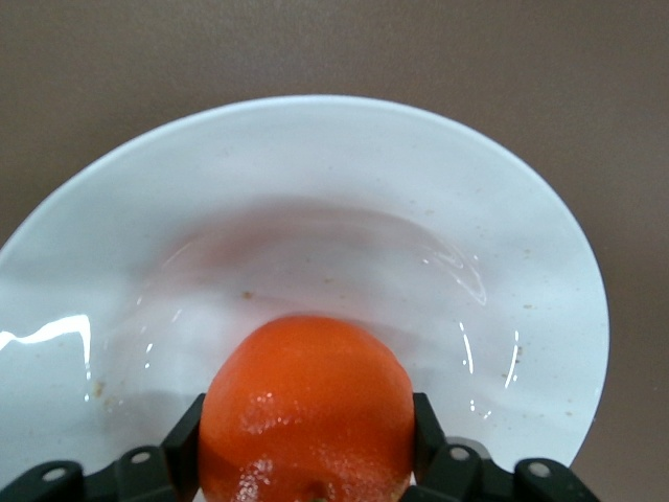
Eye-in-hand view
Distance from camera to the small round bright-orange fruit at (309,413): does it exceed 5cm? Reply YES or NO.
YES
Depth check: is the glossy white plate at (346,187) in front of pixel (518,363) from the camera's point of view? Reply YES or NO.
YES
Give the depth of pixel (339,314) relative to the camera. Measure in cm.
approximately 16.3cm
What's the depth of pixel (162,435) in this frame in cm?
approximately 16.0cm
